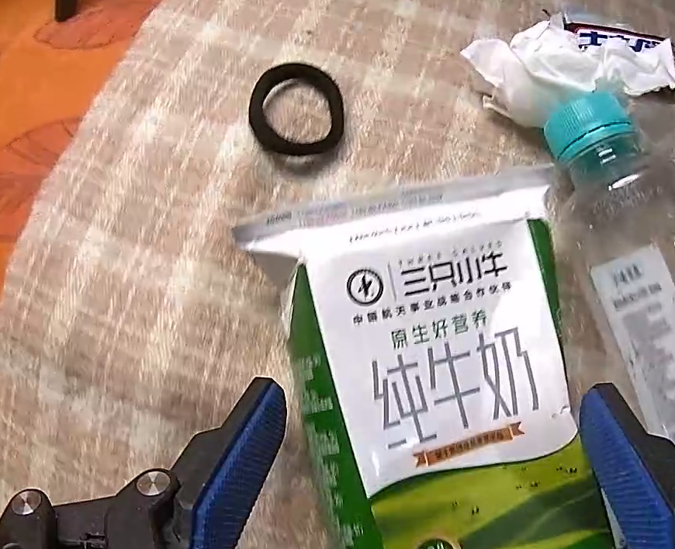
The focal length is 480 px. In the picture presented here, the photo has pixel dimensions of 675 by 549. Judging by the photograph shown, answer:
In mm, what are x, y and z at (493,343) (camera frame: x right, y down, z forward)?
(39, 18, 117)

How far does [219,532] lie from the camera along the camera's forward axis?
0.258ft

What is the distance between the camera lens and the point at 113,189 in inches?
6.21

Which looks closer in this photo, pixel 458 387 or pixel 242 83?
pixel 458 387

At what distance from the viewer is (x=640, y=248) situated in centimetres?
16.8

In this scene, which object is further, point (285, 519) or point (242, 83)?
point (242, 83)

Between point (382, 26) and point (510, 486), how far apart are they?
18.5 cm

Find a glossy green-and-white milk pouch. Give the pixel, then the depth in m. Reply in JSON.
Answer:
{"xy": [450, 394], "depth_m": 0.115}

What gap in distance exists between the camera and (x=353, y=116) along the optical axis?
0.574ft

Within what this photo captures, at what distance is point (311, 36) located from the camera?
185mm

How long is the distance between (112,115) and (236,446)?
0.139m

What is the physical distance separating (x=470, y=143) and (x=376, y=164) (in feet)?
0.129

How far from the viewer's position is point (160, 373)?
140 millimetres

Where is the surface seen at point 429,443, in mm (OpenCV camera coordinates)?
(22, 42, 112)

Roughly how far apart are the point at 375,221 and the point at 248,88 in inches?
3.38

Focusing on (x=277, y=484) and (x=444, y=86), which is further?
(x=444, y=86)

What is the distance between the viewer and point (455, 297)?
12.1cm

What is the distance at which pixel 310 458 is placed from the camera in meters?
0.137
